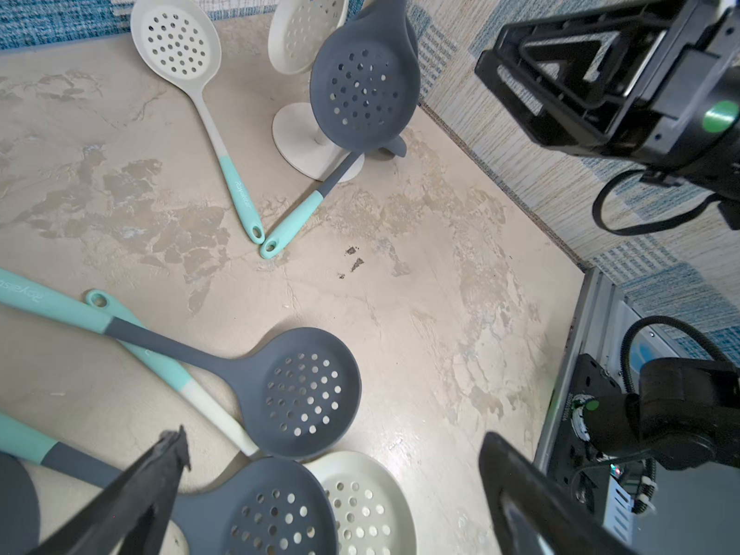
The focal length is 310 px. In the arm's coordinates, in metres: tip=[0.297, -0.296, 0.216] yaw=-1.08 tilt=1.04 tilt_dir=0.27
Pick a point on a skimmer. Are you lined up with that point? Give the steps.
Skimmer: pixel (302, 390)
Where the gripper would land if lowered straight down: (252, 457)
Gap right in the picture ≈ 0.036 m
Gap up in the picture ≈ 0.049 m
Picture right, in the arm's axes = (cos(yaw), sin(yaw)) = (cos(-1.08), sin(-1.08)) = (0.471, -0.882)
Picture up, in the arm's axes = (-sin(yaw), cos(yaw)) = (0.882, 0.471)
Move = gap right × picture right + gap up × picture up = 0.036 × (0.471, -0.882) + 0.049 × (0.882, 0.471) = (0.060, -0.009) m
Goal = tip + move = (0.297, -0.296) + (0.060, -0.009) = (0.357, -0.305) m
Distance to move = √(0.060² + (-0.009)²) = 0.061 m
Lined up (within 0.02 m)? 0.061 ≥ 0.02, so no
